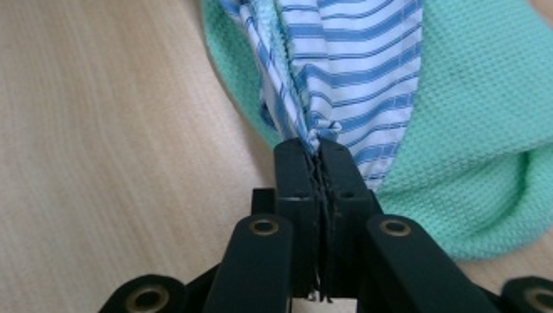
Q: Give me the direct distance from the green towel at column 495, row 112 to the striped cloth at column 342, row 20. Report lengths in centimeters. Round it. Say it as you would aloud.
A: Six centimetres
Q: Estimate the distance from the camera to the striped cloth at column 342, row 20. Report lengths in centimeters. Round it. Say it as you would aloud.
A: Thirteen centimetres
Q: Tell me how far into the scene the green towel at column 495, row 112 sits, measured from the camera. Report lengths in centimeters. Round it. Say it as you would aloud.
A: Thirteen centimetres
